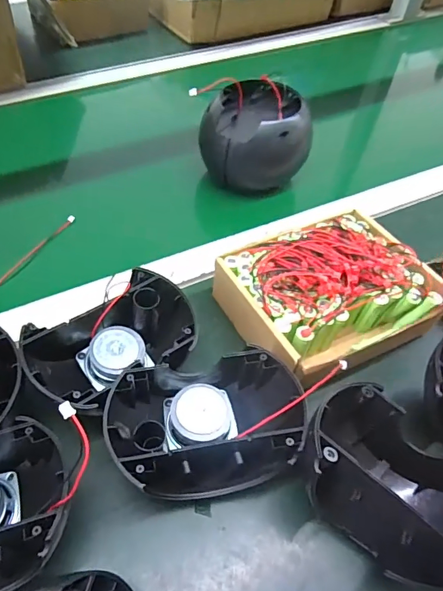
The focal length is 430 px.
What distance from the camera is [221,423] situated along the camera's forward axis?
0.971 feet

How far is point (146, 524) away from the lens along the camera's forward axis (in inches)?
11.31

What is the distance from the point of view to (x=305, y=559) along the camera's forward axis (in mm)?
284

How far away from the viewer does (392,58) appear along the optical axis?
3.291 ft

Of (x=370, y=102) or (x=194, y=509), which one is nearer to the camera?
(x=194, y=509)

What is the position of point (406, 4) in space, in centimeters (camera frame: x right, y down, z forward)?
(34.4, -54.6, 92.9)

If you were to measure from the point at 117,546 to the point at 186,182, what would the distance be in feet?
1.540

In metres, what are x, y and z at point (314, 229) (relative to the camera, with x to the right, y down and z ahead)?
(0.084, -0.058, 0.421)

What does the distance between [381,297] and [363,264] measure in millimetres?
34

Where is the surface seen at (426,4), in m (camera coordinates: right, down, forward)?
(0.406, -0.578, 0.988)

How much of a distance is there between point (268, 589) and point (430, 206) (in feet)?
1.582

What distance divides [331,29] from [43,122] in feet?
1.939

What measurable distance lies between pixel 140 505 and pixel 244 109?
0.455m

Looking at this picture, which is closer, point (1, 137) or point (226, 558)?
point (226, 558)

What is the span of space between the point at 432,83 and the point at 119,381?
1276mm

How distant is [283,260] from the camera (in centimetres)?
37.8

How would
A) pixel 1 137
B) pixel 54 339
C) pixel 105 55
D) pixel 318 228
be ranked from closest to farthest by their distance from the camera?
pixel 54 339
pixel 318 228
pixel 1 137
pixel 105 55

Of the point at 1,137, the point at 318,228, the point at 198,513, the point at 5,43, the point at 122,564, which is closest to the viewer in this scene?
the point at 122,564

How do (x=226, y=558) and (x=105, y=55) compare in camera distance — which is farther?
(x=105, y=55)

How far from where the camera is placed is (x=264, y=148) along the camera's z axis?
1.644ft

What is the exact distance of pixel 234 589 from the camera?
0.879 feet

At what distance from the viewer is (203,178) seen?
61.0 cm

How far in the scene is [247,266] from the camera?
39.7 centimetres
